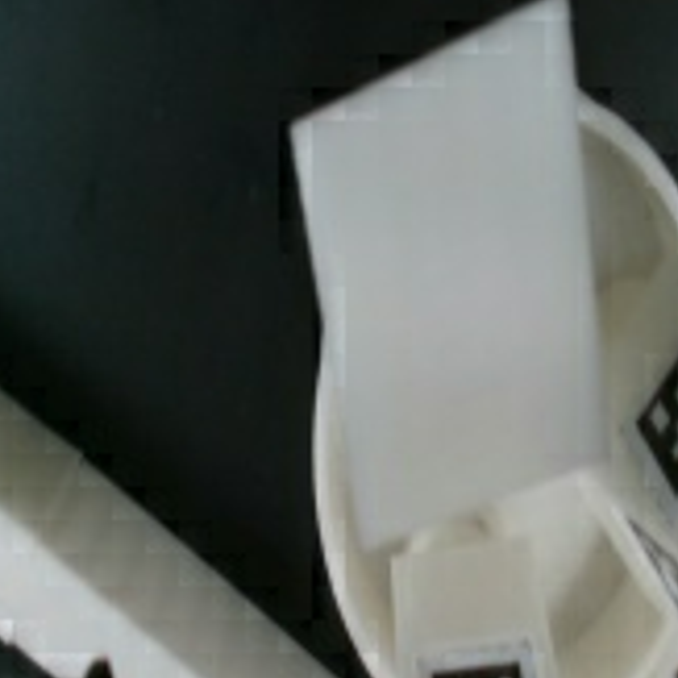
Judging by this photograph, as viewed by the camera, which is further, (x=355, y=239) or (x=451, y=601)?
(x=451, y=601)

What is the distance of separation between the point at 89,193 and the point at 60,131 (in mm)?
12

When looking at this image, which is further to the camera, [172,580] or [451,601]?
[172,580]

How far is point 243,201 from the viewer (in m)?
0.183

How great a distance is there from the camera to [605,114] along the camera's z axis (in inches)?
5.67

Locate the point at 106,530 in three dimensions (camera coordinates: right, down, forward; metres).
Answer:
(-0.066, 0.031, 0.187)

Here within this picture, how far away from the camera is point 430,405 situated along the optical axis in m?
0.087

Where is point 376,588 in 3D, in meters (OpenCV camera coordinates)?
(0.010, 0.039, 0.179)

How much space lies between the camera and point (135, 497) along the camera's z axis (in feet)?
0.657

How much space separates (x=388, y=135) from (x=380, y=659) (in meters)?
0.106

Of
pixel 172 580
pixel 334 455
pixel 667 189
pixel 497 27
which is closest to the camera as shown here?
pixel 497 27

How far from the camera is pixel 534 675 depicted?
0.142 metres

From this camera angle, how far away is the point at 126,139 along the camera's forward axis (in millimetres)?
181

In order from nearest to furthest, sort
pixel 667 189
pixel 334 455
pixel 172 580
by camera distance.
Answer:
pixel 667 189 < pixel 334 455 < pixel 172 580

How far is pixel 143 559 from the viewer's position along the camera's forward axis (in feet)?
0.619

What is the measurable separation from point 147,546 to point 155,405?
0.92 inches

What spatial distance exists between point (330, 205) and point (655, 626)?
5.11 inches

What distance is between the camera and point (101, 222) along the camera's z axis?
186 millimetres

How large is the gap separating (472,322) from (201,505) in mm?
133

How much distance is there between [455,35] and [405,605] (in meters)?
0.083

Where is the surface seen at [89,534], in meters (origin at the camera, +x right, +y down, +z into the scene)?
(-0.069, 0.031, 0.183)

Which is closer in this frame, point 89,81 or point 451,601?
point 451,601

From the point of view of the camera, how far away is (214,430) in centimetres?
19.5
